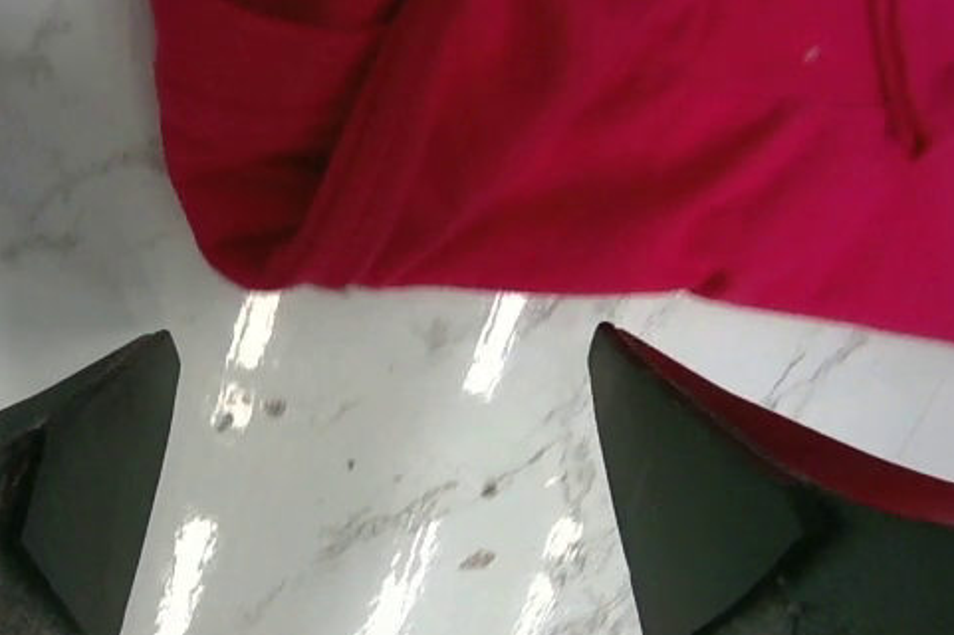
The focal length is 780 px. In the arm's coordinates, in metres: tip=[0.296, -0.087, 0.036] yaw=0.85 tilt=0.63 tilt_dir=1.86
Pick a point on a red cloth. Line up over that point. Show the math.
Red cloth: pixel (506, 32)
Going straight down, the gripper lands at: (335, 298)
Gap right in the image ≈ 0.029 m
Gap up in the image ≈ 0.058 m
Image right, in the arm's axes = (cos(yaw), sin(yaw)) = (cos(0.85), sin(0.85)) = (0.660, 0.751)
Image up, in the arm's axes = (-sin(yaw), cos(yaw)) = (-0.751, 0.660)
Move = gap right * image right + gap up * image up = 0.029 * (0.660, 0.751) + 0.058 * (-0.751, 0.660) = (-0.024, 0.060) m
Target = tip + move = (0.296, -0.087) + (-0.024, 0.060) = (0.272, -0.027) m
Distance to move = sqrt((-0.024)^2 + 0.060^2) = 0.065 m
Lined up before moving (within 0.02 m)? 0.065 >= 0.02, so no
